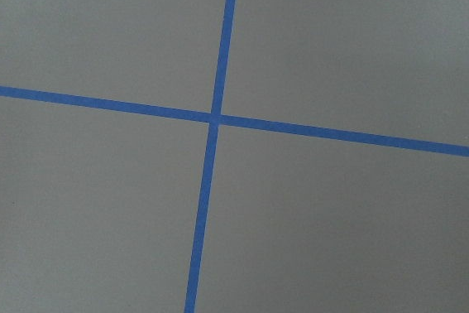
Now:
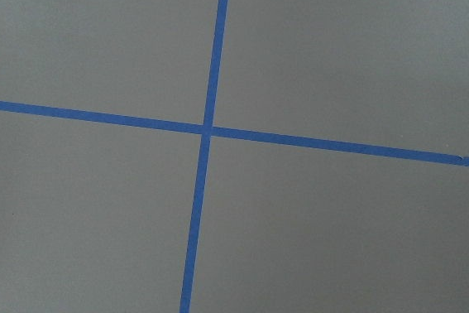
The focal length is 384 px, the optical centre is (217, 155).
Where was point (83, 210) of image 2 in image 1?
[86, 200]
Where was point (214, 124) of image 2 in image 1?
[222, 112]
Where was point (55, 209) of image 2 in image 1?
[57, 199]
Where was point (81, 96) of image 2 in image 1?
[84, 82]
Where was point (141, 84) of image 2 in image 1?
[147, 69]
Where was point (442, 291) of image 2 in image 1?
[456, 288]
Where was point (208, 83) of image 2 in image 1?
[217, 69]
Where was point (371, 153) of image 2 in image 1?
[386, 144]
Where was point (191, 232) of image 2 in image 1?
[197, 224]
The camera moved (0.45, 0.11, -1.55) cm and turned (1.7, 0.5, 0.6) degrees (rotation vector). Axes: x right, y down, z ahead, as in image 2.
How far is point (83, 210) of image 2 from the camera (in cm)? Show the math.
Match in image 1: (86, 200)
Lens distortion: small
Without the rotation = (86, 200) rotated by (-1.7, -0.5, -0.6) degrees = (82, 213)
Disparity in y = 213 - 210 = 3 px, too small to triangulate
Depth by eye ~ 39.0 cm
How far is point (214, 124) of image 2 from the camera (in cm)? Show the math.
Match in image 1: (222, 112)
Lens distortion: small
Without the rotation = (222, 112) rotated by (-1.7, -0.5, -0.6) degrees = (218, 123)
Disparity in x = 218 - 214 = 4 px, too small to triangulate
Depth by eye ~ 39.7 cm
